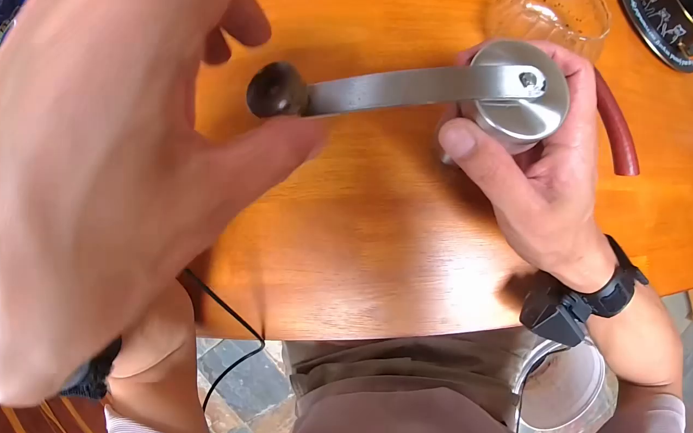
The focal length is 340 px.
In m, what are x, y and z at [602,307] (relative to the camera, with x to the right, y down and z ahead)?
(0.177, 0.062, 0.176)

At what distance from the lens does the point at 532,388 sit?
82.8cm

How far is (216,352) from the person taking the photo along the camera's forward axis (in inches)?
42.08

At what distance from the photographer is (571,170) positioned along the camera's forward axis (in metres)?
0.133

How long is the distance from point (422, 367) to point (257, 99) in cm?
41.0

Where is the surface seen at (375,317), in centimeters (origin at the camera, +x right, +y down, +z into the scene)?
(2.3, 8.2, 26.3)

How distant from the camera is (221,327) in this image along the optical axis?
0.280 metres

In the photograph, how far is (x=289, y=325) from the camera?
0.878 ft

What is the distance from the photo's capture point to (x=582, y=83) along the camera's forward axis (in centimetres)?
12.2

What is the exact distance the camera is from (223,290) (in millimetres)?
269

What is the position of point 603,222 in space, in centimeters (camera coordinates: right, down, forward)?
(23.4, 0.2, 24.0)

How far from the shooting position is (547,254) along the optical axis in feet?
0.522

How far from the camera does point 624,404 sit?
7.89 inches
